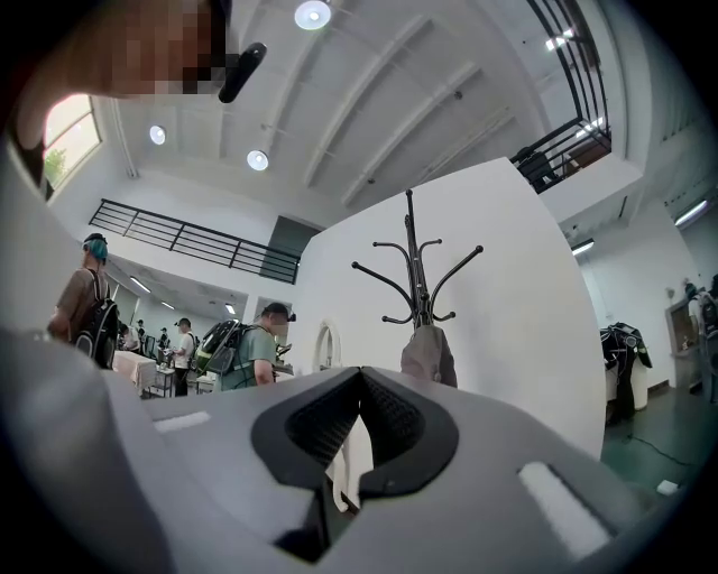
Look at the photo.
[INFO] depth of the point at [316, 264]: 2.84 m
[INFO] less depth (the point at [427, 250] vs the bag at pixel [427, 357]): the bag at pixel [427, 357]
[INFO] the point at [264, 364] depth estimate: 0.85 m
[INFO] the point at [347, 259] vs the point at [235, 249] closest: the point at [347, 259]
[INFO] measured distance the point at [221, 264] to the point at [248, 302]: 1.17 m
